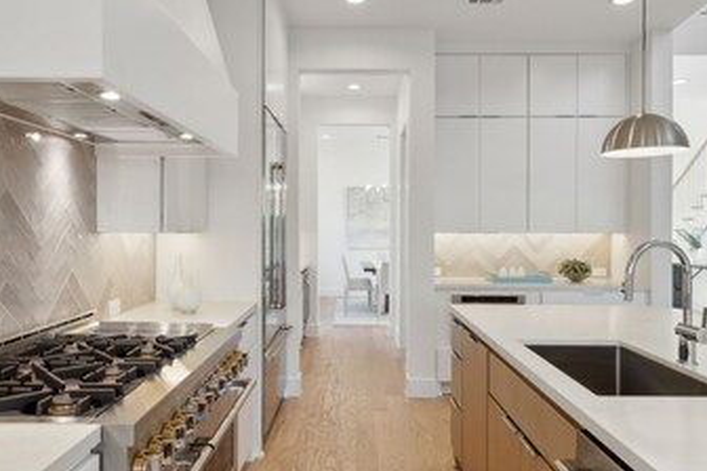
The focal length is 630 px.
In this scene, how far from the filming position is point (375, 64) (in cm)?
516

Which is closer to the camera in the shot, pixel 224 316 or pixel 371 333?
pixel 224 316

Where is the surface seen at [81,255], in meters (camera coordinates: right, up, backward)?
(-1.18, -0.09, -2.73)

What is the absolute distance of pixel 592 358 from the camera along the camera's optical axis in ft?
8.17

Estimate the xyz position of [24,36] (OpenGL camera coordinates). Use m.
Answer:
(-0.73, 0.44, -1.39)

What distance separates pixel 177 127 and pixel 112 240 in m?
1.13

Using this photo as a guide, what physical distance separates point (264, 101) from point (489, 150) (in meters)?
2.49

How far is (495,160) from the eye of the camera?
5589 mm

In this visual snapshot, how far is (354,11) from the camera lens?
15.5 feet

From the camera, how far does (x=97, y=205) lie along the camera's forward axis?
2.87 meters

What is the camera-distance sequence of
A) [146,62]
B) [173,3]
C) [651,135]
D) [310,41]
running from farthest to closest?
[310,41] > [651,135] > [173,3] > [146,62]

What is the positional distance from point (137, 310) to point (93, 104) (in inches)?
68.3

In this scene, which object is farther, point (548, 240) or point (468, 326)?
point (548, 240)

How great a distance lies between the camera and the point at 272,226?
13.6ft

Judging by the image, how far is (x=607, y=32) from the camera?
5291 millimetres

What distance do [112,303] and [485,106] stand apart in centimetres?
377

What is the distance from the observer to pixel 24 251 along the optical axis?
7.43 ft

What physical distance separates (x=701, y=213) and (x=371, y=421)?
757 centimetres

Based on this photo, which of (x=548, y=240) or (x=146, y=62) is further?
(x=548, y=240)

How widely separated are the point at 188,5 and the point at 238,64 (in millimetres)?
1375

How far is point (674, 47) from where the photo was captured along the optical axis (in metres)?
5.48

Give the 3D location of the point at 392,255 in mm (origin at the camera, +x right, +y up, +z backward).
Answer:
(494, -253, -8034)

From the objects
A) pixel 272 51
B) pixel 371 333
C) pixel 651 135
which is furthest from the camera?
pixel 371 333
